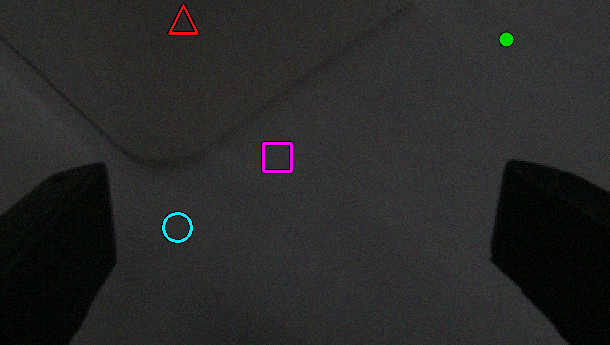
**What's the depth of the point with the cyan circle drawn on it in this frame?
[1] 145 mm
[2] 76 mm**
1

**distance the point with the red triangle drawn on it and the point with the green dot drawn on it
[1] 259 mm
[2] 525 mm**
1

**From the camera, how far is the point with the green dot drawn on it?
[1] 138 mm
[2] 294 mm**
2

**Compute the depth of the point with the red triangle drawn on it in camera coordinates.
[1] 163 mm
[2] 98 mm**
2

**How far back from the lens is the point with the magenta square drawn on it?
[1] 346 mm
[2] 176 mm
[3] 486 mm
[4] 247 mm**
2

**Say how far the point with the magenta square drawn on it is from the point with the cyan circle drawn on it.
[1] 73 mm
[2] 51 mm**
2

